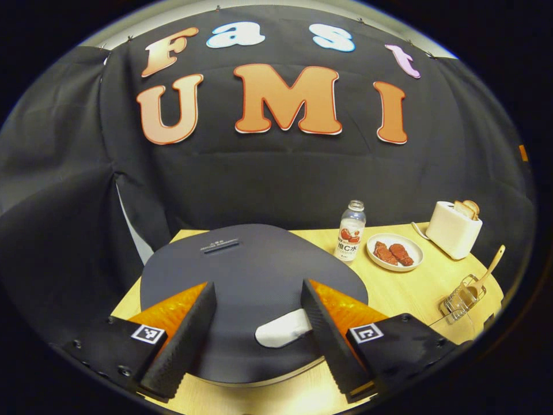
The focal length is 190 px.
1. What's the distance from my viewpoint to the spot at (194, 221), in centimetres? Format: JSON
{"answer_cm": 72.9}
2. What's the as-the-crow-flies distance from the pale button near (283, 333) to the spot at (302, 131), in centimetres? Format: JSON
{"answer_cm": 59.3}
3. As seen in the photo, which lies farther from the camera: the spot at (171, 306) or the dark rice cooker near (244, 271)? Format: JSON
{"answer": "dark rice cooker near (244, 271)"}
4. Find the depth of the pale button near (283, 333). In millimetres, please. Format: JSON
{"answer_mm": 107}
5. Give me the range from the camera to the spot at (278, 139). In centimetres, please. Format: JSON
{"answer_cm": 56.4}
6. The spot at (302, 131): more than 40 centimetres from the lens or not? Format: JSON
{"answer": true}
